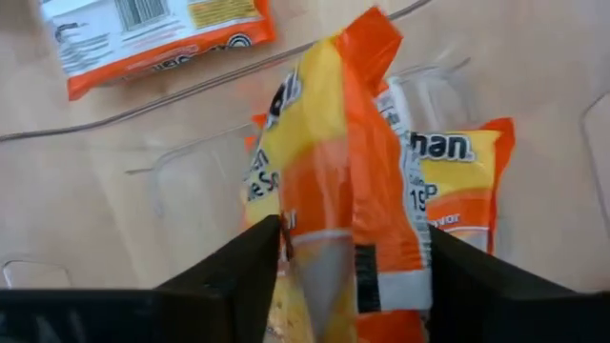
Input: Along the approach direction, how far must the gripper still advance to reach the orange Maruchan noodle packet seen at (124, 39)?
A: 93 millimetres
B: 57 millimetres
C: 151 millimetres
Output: A
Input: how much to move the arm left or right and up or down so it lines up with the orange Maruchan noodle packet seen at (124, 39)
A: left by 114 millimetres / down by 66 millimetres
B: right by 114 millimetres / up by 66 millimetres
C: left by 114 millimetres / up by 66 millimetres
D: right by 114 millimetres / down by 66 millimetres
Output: C
